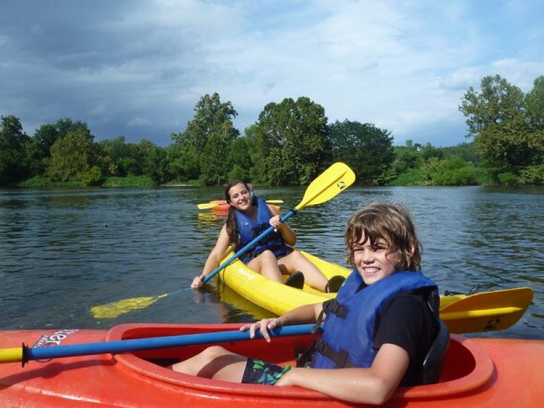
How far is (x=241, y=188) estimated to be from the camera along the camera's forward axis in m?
4.82

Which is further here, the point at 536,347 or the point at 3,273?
the point at 3,273

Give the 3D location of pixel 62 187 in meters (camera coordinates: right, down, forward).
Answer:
(-19.11, -1.52, 46.03)

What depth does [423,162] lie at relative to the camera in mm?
44906

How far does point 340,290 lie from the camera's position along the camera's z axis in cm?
206

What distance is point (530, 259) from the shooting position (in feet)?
22.1

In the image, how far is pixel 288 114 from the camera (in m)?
42.8

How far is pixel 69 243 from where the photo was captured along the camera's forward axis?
892cm

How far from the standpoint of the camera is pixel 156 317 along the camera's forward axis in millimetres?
4527

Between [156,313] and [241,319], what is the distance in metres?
0.82

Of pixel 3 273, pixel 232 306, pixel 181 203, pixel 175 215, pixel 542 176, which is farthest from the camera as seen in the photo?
pixel 542 176

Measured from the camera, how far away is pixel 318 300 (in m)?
3.61

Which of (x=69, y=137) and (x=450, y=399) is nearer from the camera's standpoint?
(x=450, y=399)

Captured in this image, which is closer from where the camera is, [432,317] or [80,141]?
[432,317]

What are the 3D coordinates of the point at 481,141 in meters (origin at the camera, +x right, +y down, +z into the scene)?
(15.14, -4.56, 36.47)

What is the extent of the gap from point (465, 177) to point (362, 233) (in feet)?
128

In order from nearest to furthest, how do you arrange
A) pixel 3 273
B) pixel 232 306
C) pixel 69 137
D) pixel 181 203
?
pixel 232 306 < pixel 3 273 < pixel 181 203 < pixel 69 137

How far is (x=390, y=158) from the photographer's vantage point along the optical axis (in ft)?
151

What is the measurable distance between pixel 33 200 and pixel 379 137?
3304 cm

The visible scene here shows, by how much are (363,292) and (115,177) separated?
170ft

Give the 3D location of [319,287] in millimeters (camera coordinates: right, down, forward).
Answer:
(416, 739, 4434)

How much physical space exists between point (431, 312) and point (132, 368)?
1194 mm

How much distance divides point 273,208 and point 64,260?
12.1 ft
